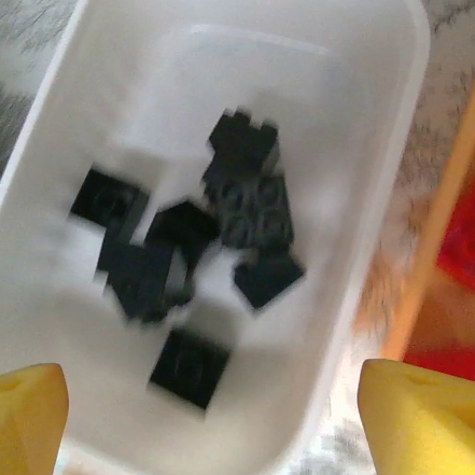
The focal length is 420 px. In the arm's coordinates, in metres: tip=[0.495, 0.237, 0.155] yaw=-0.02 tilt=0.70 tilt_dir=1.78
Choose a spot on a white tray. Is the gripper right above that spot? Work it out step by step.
White tray: pixel (140, 83)
Spot straight below the gripper: (257, 349)
Offset right in the picture ≈ -0.063 m
Offset up in the picture ≈ 0.156 m
Picture right, in the arm's axes = (cos(yaw), sin(yaw)) = (cos(-0.02), sin(-0.02)) = (1.000, -0.020)
Picture up, in the arm's axes = (-sin(yaw), cos(yaw)) = (0.020, 1.000)
Move = offset right * picture right + offset up * picture up = -0.063 * (1.000, -0.020) + 0.156 * (0.020, 1.000) = (-0.060, 0.157) m
Goal = tip + move = (0.495, 0.237) + (-0.060, 0.157) = (0.435, 0.394) m
Length of the move = sqrt((-0.060)^2 + 0.157^2) = 0.168 m
Lined up (within 0.02 m)? 0.168 >= 0.02, so no
